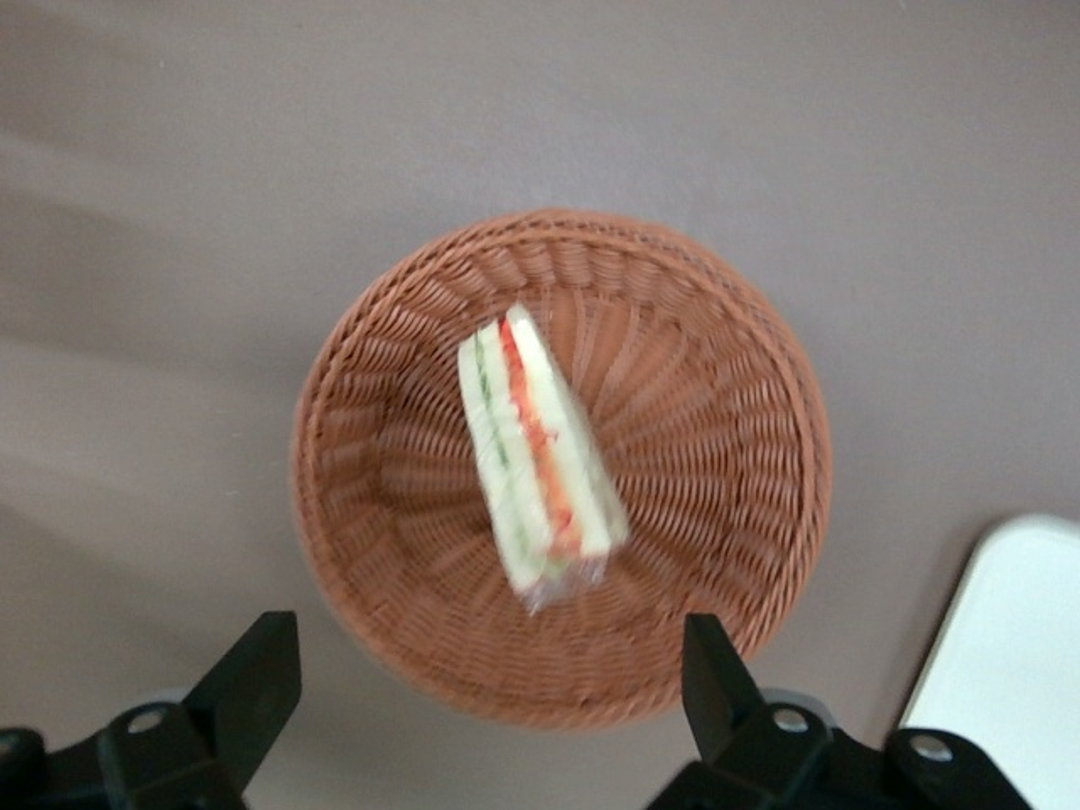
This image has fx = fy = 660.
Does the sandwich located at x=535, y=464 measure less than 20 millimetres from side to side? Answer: No
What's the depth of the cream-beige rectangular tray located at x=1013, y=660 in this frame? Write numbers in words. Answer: Four hundred twenty-seven millimetres
